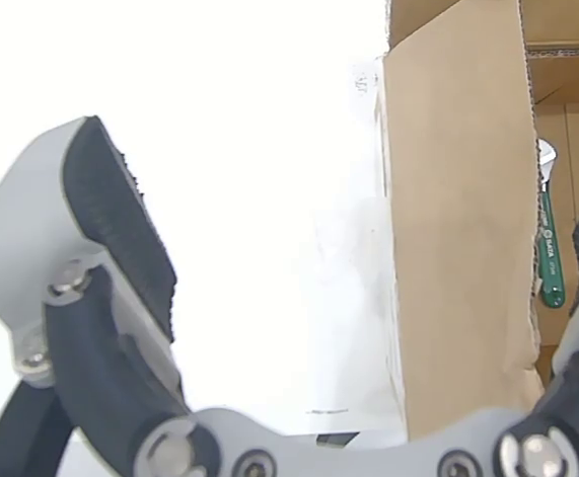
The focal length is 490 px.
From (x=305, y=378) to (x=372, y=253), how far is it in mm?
125

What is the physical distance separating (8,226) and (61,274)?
0.041 ft

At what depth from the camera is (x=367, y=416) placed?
0.463 m

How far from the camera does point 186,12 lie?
462 millimetres

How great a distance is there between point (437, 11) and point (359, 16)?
0.207 meters

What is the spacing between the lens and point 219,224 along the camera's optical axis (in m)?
0.469

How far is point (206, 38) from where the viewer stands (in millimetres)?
461

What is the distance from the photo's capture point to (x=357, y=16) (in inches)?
17.49

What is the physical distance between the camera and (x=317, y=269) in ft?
1.514

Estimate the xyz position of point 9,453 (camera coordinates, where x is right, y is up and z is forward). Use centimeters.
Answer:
(-4.4, -3.4, 9.0)

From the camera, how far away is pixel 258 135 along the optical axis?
46.1cm

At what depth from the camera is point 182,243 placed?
47.3 cm

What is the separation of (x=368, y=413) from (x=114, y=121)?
359mm

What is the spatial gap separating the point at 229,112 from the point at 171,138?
0.059 m

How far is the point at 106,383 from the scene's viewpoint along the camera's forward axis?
0.080 m

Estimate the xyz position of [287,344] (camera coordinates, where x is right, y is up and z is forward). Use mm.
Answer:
(0, -94, 468)

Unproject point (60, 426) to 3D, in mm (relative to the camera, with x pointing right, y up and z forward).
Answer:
(-40, -32, 98)
